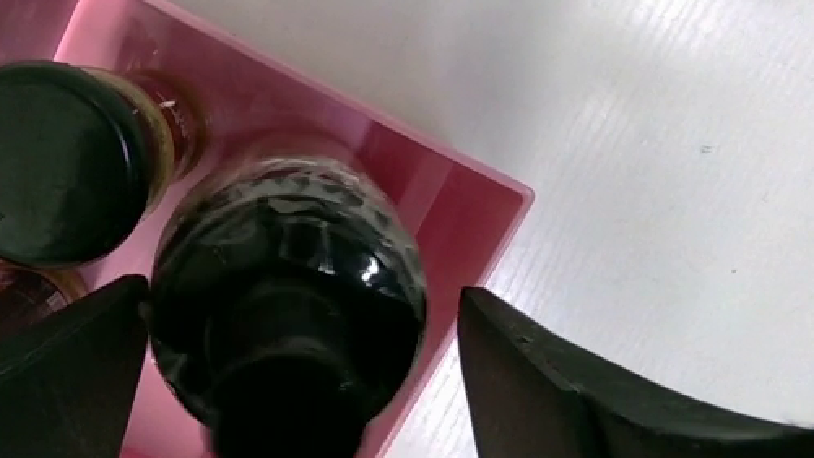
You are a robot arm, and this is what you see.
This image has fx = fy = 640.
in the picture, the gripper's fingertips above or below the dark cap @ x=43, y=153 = Below.
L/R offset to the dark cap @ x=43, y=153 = 5 cm to the left.
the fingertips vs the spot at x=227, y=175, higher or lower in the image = Lower.
